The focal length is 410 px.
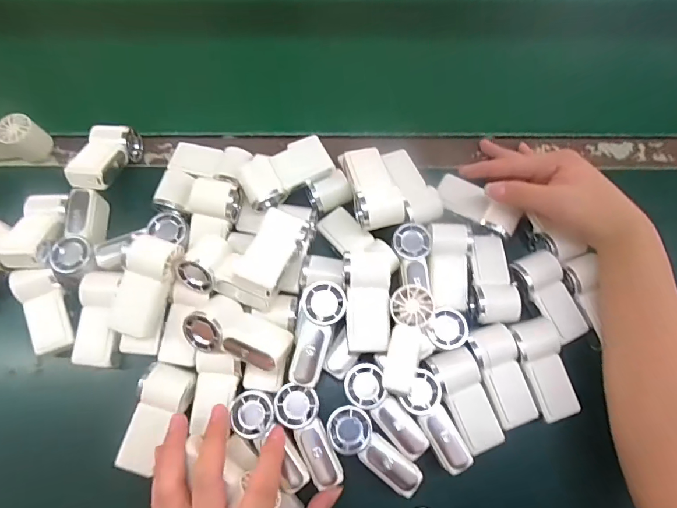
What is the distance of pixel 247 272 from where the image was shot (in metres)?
0.365

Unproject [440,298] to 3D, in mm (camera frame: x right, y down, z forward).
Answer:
(103, 45, 420)

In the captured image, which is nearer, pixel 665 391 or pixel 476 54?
pixel 665 391

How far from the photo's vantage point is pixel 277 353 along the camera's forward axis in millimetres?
367

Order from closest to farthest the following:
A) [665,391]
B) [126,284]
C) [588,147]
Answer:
1. [665,391]
2. [126,284]
3. [588,147]

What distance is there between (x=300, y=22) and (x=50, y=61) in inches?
17.46

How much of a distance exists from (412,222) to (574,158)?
166 millimetres

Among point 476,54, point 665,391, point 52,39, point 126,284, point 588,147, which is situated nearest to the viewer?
point 665,391

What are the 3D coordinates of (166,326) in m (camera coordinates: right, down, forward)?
(-0.169, 0.071, 0.408)

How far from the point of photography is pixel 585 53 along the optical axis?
691 mm

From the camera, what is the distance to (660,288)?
1.136ft

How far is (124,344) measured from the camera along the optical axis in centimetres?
40.2

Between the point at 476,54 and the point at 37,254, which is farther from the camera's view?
the point at 476,54

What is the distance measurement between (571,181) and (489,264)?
109 millimetres

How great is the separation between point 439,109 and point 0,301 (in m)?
0.796

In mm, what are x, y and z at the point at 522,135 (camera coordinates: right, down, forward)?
(235, -151, 528)

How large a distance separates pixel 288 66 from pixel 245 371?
0.649m

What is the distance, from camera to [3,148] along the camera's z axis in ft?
1.506

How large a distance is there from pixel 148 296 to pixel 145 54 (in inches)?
22.63

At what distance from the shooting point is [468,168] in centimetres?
46.2

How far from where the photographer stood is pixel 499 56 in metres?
0.802

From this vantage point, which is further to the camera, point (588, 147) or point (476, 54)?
point (476, 54)

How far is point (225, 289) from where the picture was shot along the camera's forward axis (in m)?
0.391
